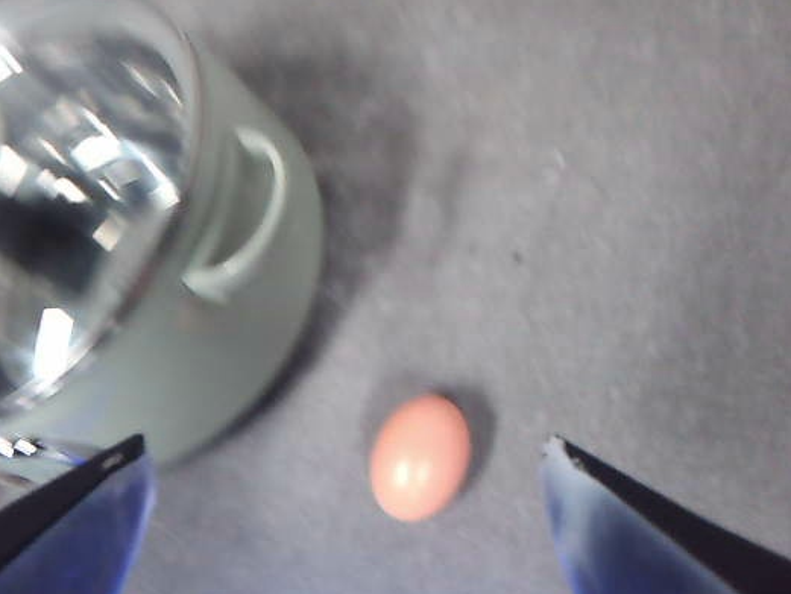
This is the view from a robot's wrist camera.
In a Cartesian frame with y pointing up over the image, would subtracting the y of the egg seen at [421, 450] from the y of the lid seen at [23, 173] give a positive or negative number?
positive

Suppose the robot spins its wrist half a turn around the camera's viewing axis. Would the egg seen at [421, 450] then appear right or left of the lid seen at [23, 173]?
left

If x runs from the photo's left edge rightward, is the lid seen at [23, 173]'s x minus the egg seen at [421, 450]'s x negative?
yes

